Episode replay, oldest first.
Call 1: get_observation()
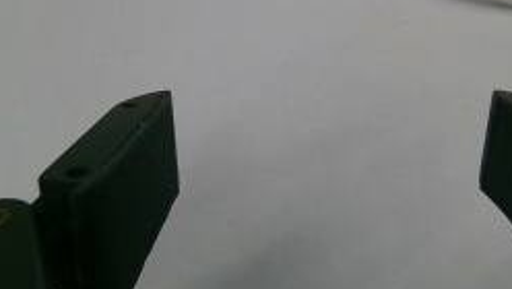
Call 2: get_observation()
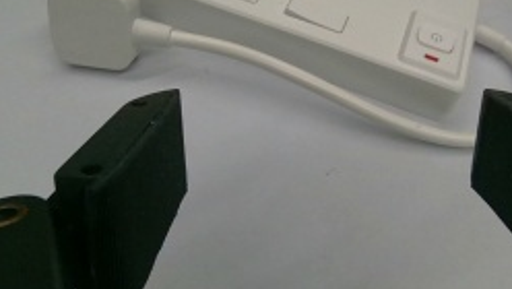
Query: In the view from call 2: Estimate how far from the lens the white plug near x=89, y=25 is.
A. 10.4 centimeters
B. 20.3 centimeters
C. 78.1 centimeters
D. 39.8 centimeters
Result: B
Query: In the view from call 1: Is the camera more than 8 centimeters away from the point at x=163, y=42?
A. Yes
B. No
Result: A
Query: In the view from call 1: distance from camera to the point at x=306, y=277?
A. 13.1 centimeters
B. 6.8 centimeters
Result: A
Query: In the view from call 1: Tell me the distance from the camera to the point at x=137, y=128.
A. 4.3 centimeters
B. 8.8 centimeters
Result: B
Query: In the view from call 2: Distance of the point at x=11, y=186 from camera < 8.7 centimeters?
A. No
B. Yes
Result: A
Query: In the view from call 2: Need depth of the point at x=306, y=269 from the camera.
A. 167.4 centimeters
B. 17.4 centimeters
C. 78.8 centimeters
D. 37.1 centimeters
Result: B
